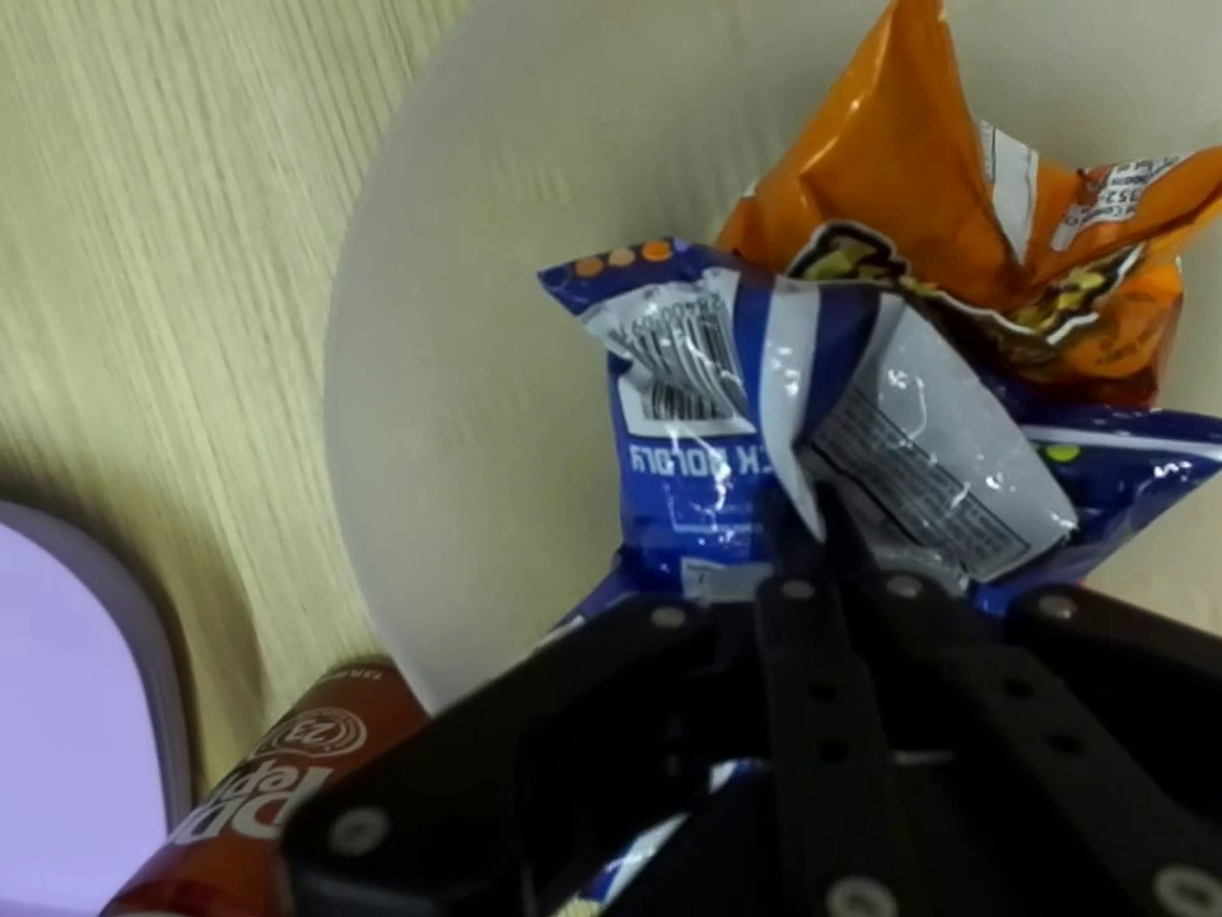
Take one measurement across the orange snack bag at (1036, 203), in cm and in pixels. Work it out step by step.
Real span ≈ 7.1 cm
Opposite edges: (820, 108), (1181, 268)
Span in pixels = √((1181 - 820)² + (268 - 108)²) = 395 px
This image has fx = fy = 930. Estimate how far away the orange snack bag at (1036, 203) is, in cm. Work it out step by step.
Depth = focal length · real span / span in pixels = 930 · 7.1 / 395 = 16.7 cm
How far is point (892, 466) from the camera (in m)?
0.155
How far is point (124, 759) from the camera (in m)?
0.313
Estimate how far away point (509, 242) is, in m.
0.188
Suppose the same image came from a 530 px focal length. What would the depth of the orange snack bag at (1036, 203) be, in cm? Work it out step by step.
Depth = focal length · real span / span in pixels = 530 · 7.1 / 395 = 9.5 cm
